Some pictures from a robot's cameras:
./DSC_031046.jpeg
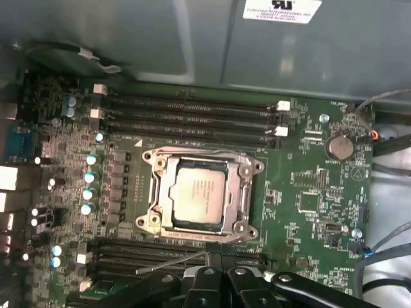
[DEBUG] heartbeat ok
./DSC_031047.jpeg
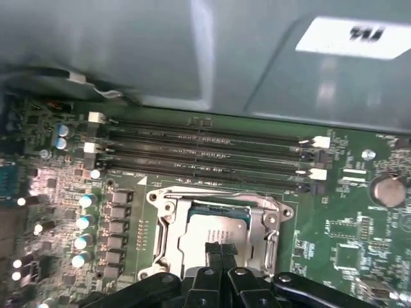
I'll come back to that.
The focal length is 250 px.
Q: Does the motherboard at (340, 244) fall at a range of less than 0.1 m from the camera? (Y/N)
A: N
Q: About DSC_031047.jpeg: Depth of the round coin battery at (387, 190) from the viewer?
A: 0.171 m
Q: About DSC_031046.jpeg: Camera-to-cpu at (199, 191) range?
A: 0.208 m
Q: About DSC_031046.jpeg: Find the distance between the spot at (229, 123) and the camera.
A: 0.216 m
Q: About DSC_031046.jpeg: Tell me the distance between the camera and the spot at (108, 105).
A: 0.212 m
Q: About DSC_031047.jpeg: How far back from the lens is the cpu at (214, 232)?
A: 0.171 m
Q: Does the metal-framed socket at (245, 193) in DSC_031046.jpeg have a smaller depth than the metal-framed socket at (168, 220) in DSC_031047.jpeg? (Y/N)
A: N
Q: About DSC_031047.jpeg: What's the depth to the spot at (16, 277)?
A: 0.170 m
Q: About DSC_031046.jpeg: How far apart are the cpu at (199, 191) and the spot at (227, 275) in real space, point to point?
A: 0.100 m
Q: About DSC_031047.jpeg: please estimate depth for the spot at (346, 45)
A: 0.074 m
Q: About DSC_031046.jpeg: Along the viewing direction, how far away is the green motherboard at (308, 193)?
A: 0.216 m
